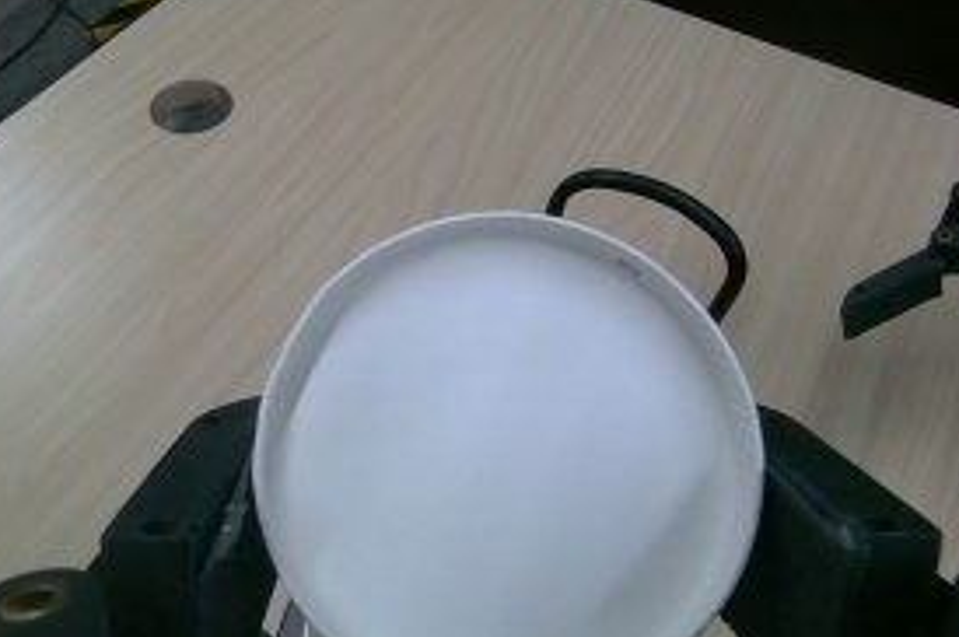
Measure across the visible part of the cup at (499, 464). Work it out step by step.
Real size ≈ 5.3 cm
Opposite edges: (268, 531), (749, 393)
Size in pixels = sqrt((749 - 268)^2 + (531 - 393)^2) = 500 px
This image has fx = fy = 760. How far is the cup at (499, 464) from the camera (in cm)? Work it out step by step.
Depth = focal length * real size / size in pixels = 760 * 5.3 / 500 = 8.1 cm
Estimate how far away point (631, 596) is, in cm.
7.7
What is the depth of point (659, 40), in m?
0.489
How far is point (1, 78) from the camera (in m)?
1.496
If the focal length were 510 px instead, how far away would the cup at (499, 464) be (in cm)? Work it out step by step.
Depth = focal length * real size / size in pixels = 510 * 5.3 / 500 = 5.4 cm
